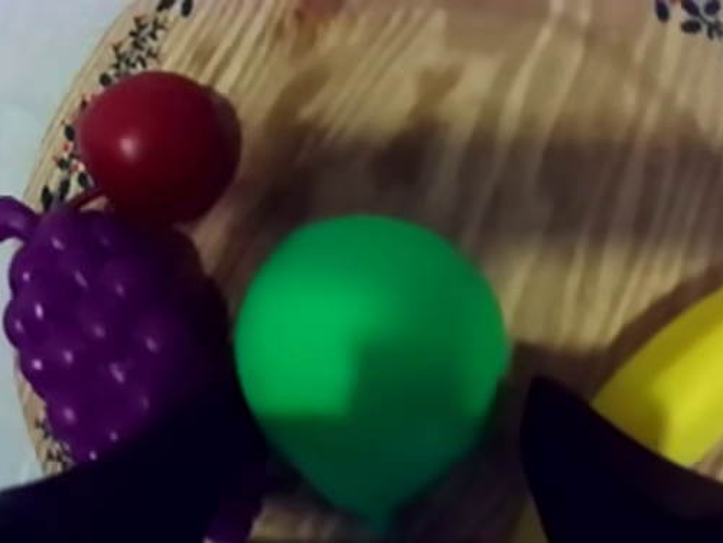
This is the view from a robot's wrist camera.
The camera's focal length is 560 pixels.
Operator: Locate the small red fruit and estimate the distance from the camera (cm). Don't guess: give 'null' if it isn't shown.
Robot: (156, 142), 15.5 cm
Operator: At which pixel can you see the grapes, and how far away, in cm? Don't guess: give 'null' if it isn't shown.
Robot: (91, 325), 14.5 cm
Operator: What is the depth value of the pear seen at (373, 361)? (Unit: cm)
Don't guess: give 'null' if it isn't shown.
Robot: It's roughly 11.3 cm from the lens.
